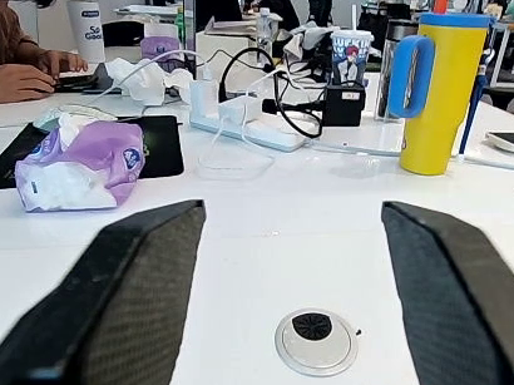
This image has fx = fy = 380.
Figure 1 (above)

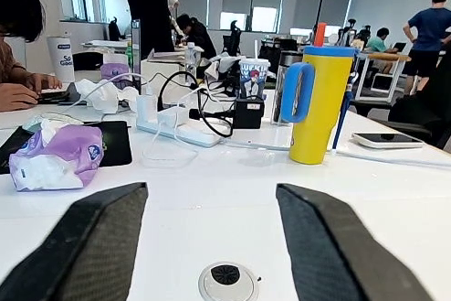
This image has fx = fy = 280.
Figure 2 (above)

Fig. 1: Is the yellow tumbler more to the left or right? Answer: right
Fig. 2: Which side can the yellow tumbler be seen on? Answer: right
